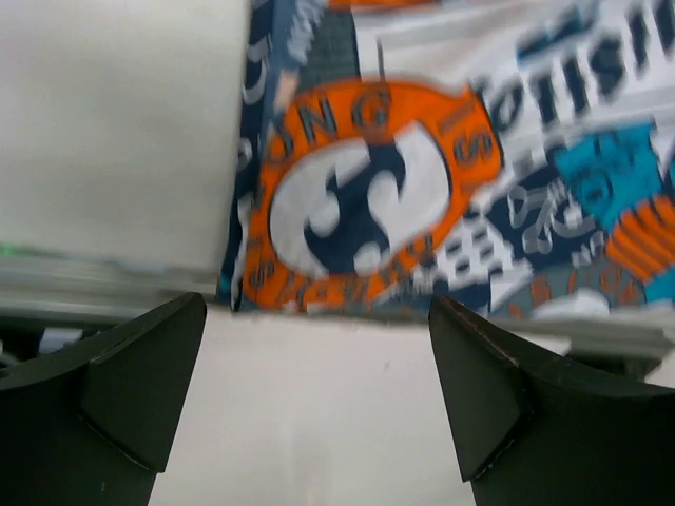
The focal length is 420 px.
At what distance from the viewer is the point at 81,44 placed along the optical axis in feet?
0.545

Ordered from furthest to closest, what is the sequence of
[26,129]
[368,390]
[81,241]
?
1. [368,390]
2. [81,241]
3. [26,129]

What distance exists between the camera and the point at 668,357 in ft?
1.737

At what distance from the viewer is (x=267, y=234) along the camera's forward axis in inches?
9.72

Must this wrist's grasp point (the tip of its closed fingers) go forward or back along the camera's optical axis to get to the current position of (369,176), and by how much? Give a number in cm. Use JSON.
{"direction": "forward", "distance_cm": 8.8}

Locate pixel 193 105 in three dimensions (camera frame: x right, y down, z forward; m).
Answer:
(-0.063, -0.071, 0.192)

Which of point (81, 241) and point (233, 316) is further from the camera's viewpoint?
point (233, 316)

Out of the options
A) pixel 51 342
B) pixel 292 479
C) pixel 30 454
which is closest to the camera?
pixel 30 454

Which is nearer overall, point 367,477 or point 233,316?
point 233,316

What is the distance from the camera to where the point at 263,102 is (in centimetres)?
19.7

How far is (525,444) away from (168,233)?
20.8 cm

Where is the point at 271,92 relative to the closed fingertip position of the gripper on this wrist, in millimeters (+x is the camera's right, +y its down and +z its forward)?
(-22, -95, 46)

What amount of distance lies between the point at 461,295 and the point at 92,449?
0.952ft

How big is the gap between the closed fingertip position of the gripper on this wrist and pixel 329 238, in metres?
0.115

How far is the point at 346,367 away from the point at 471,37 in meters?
0.257

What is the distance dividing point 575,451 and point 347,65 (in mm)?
182

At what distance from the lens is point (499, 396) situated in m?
0.087

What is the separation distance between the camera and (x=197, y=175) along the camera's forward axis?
0.215 meters

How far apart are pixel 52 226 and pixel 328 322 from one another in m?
0.186

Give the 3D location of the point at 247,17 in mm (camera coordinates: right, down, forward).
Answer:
(-35, -102, 174)

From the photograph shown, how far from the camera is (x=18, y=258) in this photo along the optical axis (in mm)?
220

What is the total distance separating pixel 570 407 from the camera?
6.2 centimetres

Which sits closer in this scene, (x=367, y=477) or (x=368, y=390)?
(x=368, y=390)

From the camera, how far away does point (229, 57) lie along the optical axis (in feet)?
0.600

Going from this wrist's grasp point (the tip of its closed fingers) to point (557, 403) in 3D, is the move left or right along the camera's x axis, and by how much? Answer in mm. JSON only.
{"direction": "right", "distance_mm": 42}

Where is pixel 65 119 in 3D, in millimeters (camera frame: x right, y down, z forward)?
(-117, -61, 182)

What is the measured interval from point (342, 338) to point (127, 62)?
232 mm
